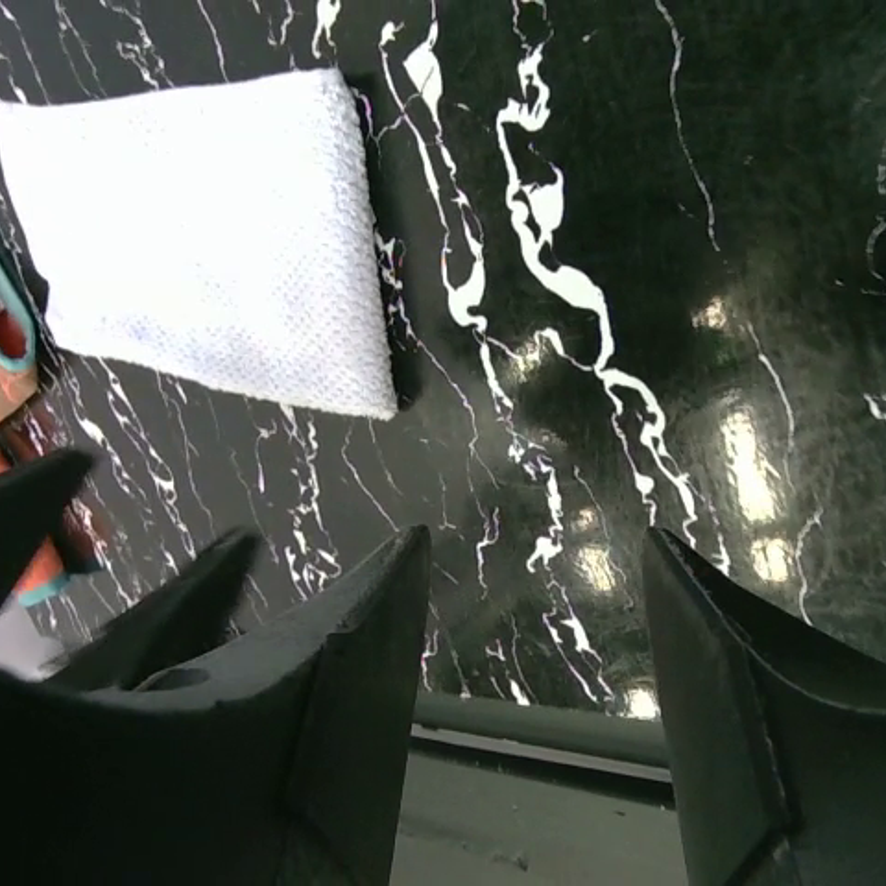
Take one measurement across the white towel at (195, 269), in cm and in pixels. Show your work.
Actual size ≈ 12.6 cm
Edge pixels: (178, 89), (206, 384)
Size in pixels = √((206 - 178)² + (384 - 89)²) = 296 px
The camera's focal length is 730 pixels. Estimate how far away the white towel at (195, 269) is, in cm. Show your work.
Distance from the camera = focal length × actual size / size in pixels = 730 × 12.6 / 296 = 31.1 cm
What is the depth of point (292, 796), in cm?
6.9
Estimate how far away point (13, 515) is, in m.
0.236
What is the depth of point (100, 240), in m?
0.355
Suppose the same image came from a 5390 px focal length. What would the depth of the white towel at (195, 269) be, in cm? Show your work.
Distance from the camera = focal length × actual size / size in pixels = 5390 × 12.6 / 296 = 229.4 cm
